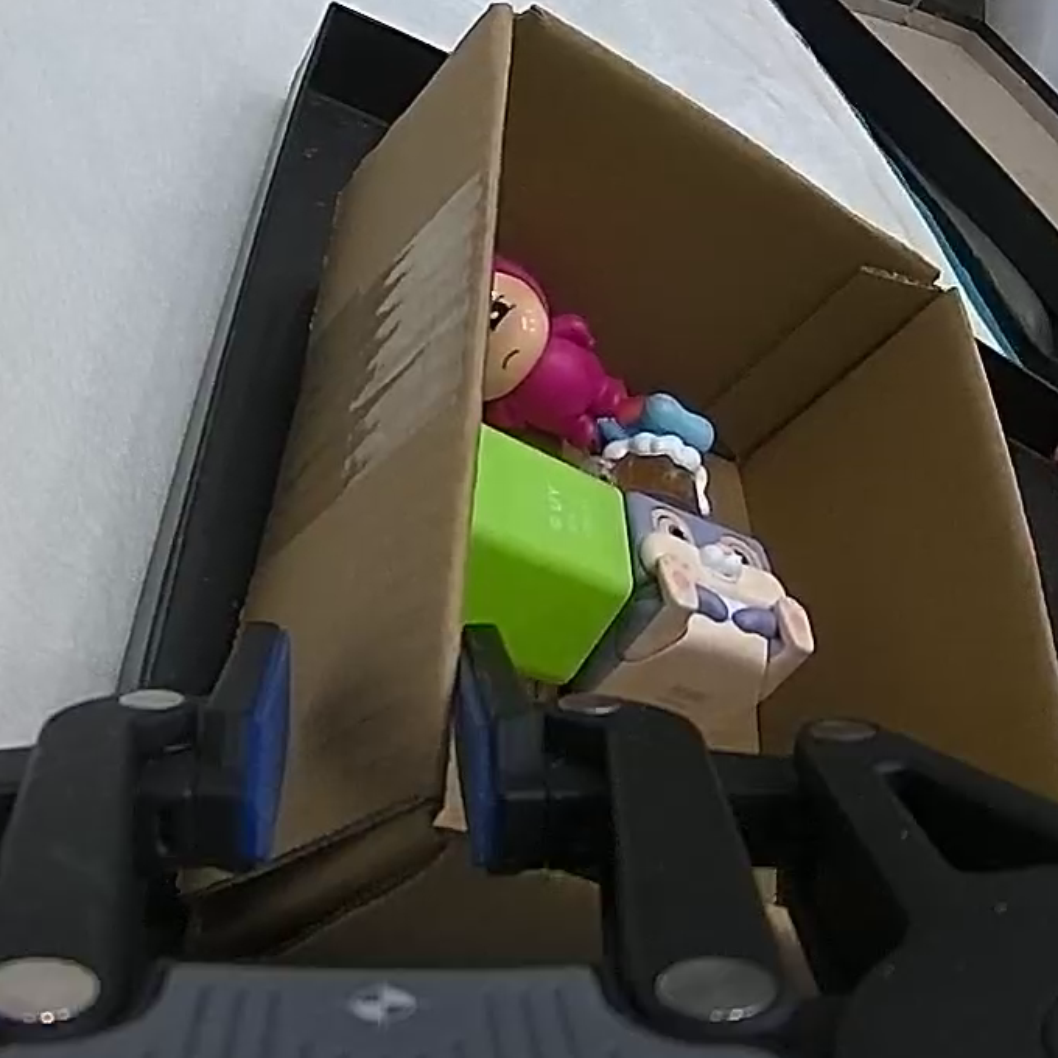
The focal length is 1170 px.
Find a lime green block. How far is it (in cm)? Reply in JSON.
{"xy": [550, 562], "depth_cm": 22.9}
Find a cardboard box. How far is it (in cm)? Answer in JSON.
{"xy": [732, 288], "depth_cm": 30.7}
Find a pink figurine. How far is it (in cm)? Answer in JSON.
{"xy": [550, 380], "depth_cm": 29.4}
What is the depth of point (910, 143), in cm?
66.8
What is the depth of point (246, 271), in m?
0.273
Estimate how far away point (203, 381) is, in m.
0.286
